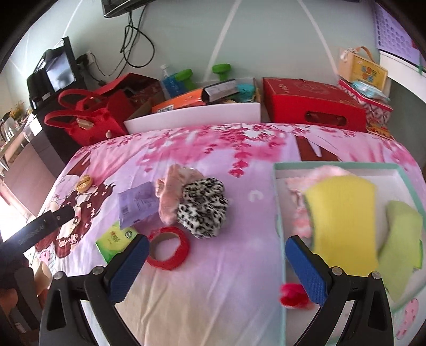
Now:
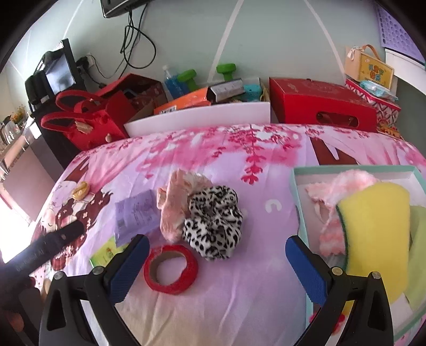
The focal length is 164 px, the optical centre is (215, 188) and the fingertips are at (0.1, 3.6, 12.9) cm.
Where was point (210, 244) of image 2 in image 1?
[199, 224]
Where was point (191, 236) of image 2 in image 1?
[184, 217]
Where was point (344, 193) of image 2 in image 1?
[314, 185]
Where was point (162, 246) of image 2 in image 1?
[160, 228]
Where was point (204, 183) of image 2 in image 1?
[196, 175]
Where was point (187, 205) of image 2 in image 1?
[181, 193]
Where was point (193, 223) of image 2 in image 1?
[186, 207]
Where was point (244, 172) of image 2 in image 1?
[232, 167]
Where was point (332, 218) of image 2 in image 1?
[303, 207]
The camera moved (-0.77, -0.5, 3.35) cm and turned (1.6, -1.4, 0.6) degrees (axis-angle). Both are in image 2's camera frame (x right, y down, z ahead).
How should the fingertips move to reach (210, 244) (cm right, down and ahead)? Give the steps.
Match in image 1: (199, 224)
Lens distortion: too large to triangulate
Estimated depth: about 12.2 cm
Right of the camera: about -0.5 cm
Down from the camera: about 4.4 cm
Offset = (right, down, depth) - fingertips = (-0.5, 4.4, 12.2) - (0.1, 3.6, 12.9) = (-0.6, 0.8, -0.7) cm
Between the fingers? yes
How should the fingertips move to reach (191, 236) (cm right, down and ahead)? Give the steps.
Match in image 1: (184, 217)
Lens distortion: too large to triangulate
Estimated depth: about 13.0 cm
Right of the camera: about -2.0 cm
Down from the camera: about 4.0 cm
Offset = (right, down, depth) - fingertips = (-2.0, 4.0, 13.0) - (0.1, 3.6, 12.9) = (-2.1, 0.4, 0.1) cm
Between the fingers? maybe
